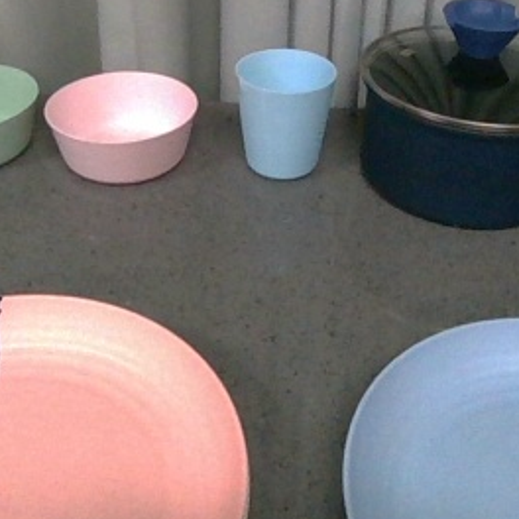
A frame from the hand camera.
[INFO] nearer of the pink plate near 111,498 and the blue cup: the pink plate
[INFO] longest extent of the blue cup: 10 cm
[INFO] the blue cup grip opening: 6 cm
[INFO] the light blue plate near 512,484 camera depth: 37 cm
